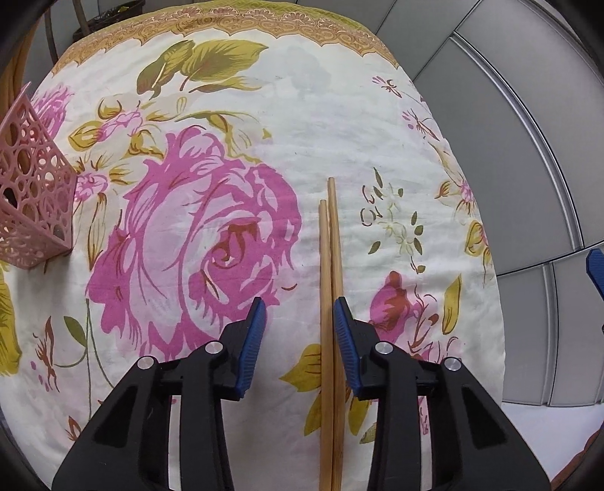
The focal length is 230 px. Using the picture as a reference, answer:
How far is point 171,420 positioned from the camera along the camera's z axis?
9.5cm

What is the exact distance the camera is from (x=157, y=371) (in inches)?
2.41

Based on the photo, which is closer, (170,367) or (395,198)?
(170,367)

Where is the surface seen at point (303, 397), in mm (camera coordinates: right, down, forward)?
(1, 91, 120)

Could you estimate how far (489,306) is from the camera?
0.178m

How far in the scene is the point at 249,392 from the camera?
0.374 ft

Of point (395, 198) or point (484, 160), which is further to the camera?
point (484, 160)

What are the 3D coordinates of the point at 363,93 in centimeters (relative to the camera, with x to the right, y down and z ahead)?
(6.8, -17.1, 21.2)

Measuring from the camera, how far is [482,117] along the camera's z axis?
43.6 centimetres

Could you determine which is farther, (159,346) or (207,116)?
(207,116)

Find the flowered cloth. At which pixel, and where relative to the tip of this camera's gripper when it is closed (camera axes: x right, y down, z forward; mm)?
(286, 113), offset (-13, -149, 45)

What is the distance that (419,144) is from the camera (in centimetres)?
21.2

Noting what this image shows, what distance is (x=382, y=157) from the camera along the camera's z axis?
7.42 inches

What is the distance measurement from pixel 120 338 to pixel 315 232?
14.4 cm

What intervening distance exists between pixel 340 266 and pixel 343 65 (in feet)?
0.819

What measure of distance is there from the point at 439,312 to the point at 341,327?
0.365ft

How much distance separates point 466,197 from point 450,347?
0.163 m

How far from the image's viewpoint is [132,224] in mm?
121
